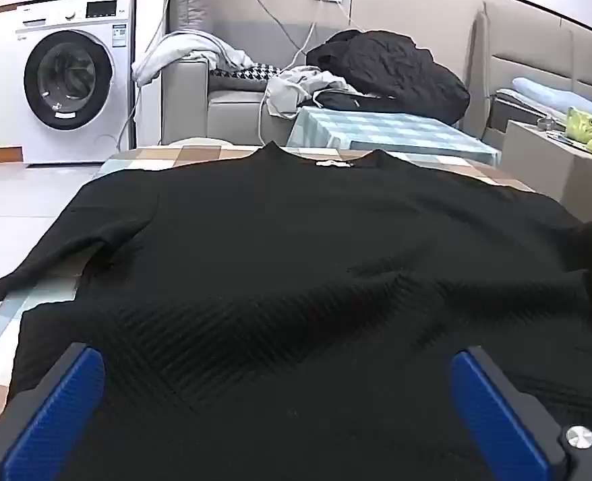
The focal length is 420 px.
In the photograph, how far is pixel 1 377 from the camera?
0.787 feet

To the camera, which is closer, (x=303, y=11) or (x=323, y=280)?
(x=323, y=280)

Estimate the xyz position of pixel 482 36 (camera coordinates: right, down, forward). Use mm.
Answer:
(1473, -1564, 2717)

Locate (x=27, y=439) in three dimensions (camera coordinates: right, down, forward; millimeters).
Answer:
(-56, 43, 68)

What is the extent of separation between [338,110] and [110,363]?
1751mm

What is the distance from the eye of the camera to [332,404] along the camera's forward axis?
25.4cm

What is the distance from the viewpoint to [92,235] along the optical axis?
0.38 meters

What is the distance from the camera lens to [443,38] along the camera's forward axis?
276.7 cm

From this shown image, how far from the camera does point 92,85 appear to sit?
6.432 ft

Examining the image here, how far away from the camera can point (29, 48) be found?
6.100ft

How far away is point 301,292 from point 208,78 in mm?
1927

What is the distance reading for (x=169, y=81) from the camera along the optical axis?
1784mm

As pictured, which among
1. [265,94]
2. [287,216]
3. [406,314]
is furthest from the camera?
[265,94]

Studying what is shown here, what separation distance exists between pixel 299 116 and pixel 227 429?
5.692 ft

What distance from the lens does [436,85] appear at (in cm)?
205.8

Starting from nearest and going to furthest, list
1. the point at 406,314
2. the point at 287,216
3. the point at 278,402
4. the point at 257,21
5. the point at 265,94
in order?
the point at 278,402 < the point at 406,314 < the point at 287,216 < the point at 265,94 < the point at 257,21

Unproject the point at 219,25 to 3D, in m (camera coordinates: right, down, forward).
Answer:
(-0.507, -1.469, 2.528)

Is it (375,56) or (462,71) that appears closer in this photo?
(375,56)

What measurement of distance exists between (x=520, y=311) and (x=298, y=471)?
26.6cm

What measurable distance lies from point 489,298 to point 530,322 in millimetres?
52

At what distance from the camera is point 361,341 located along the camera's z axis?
0.31 m

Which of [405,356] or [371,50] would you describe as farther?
[371,50]

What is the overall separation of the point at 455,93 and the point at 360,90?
1.851ft
